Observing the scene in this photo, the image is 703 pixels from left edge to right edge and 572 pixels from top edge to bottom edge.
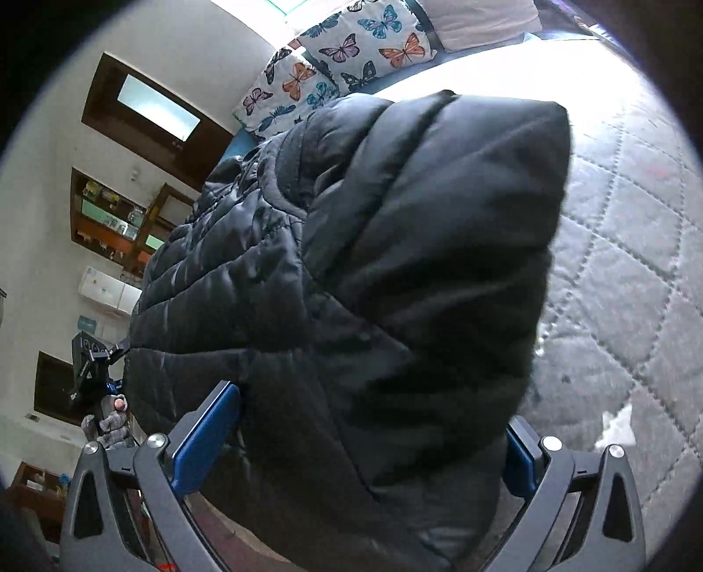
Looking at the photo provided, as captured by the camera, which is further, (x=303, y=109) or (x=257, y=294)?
(x=303, y=109)

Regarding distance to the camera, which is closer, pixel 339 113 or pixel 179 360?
pixel 339 113

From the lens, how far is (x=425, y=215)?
0.060 meters

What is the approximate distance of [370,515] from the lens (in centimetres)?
6.9

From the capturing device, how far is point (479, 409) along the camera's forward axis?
0.201 ft

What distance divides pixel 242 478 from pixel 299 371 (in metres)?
0.068

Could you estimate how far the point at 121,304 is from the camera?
263.1 cm

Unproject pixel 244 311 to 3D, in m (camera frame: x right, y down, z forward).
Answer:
(-0.043, 0.003, 0.104)

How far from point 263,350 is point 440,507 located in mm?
84

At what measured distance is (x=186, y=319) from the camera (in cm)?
12.7

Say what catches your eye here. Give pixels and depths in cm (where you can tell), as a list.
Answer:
- jacket [417, 242]: 6.2 cm
- wooden shelf [114, 220]

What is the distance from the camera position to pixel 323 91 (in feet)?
4.503

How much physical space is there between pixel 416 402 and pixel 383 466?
0.076 ft

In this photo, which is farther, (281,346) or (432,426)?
(281,346)

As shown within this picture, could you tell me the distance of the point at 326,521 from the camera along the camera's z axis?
0.077 m

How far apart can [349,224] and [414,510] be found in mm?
89

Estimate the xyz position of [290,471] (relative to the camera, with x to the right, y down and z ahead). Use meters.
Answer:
(-0.023, 0.064, 0.088)

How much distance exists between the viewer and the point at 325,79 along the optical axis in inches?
51.00
